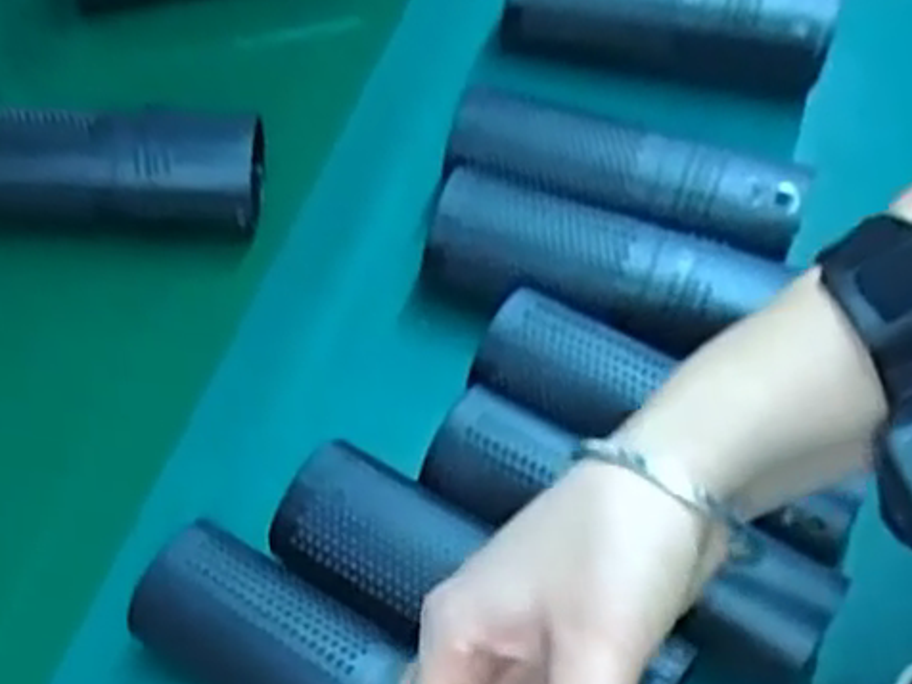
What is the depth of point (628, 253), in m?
0.561
